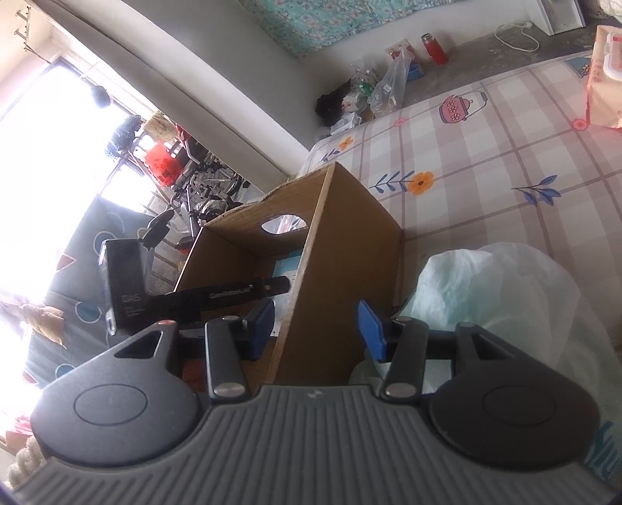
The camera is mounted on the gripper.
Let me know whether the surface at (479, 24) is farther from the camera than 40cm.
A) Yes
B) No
A
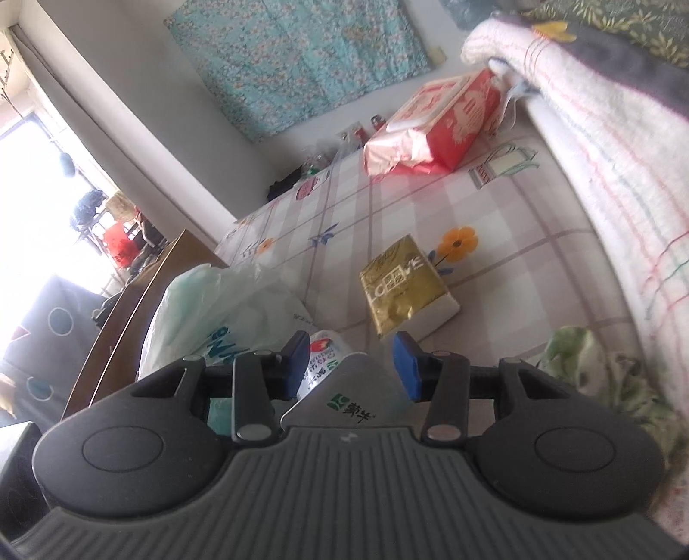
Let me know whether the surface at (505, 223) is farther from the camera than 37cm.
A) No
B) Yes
A
